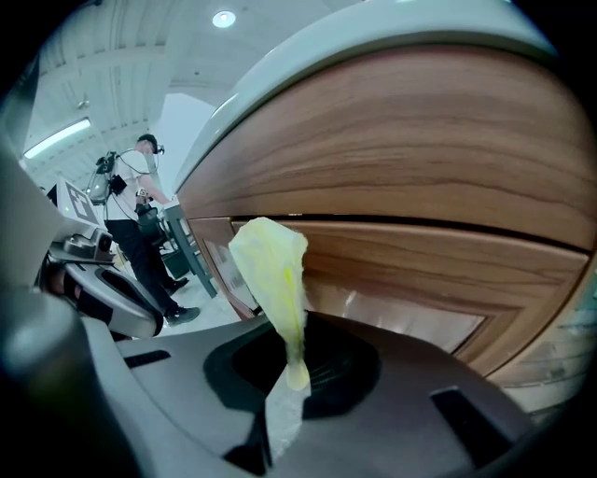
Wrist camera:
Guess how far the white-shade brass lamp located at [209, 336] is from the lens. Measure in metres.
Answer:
can't see any white-shade brass lamp
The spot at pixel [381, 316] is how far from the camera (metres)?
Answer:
0.089
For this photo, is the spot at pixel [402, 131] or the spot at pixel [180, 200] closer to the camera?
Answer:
spot at pixel [402, 131]
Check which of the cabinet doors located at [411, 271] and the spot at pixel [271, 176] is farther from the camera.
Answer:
spot at pixel [271, 176]
